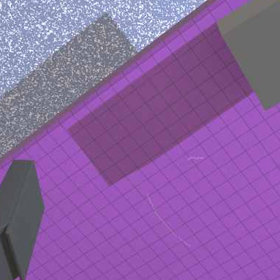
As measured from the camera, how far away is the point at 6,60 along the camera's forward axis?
3.089ft

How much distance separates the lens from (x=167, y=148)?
9.36 inches

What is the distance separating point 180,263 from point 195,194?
45 millimetres

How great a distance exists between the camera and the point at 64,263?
0.888ft

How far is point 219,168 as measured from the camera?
0.785 feet

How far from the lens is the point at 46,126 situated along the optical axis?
0.250 m

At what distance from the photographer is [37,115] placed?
98.1 cm

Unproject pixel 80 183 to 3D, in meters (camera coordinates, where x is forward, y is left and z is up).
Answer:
(0.250, 0.031, -0.023)

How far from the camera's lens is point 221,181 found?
0.794 feet

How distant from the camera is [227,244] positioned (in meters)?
0.256

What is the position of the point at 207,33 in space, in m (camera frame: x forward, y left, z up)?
(0.214, -0.031, 0.049)

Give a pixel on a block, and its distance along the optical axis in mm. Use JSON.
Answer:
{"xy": [270, 49], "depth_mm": 178}
